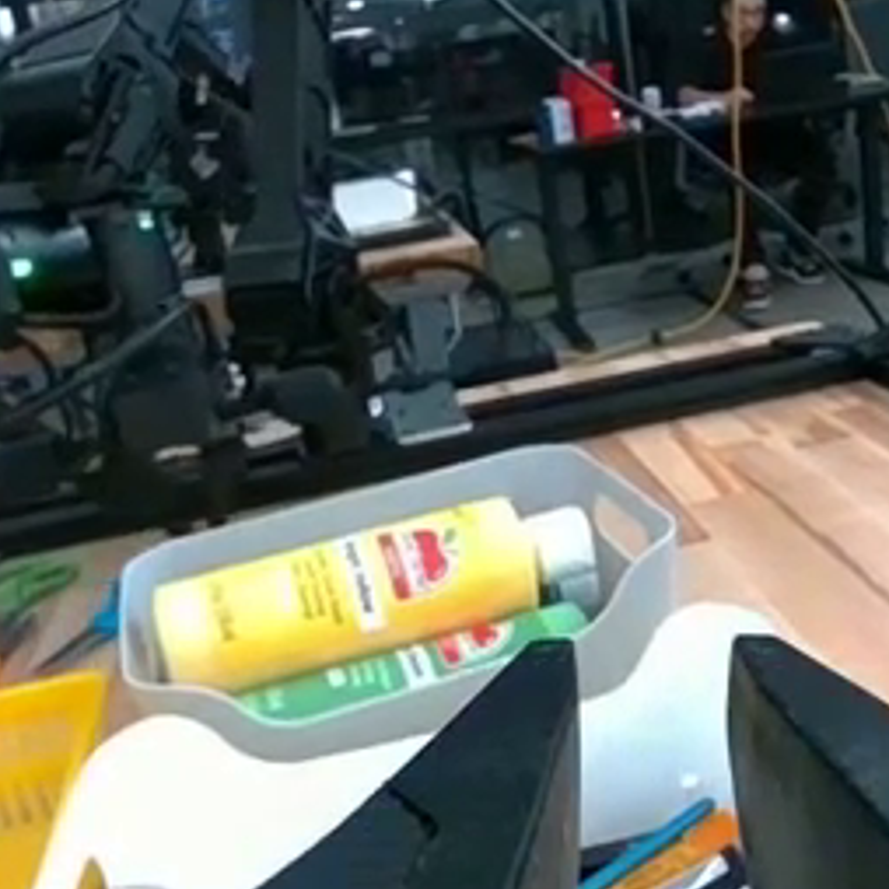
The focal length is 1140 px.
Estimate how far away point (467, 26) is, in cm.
384.0
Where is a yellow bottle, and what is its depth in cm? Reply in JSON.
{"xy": [295, 614], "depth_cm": 39.9}
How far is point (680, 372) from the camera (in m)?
0.818
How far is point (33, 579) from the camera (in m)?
0.673
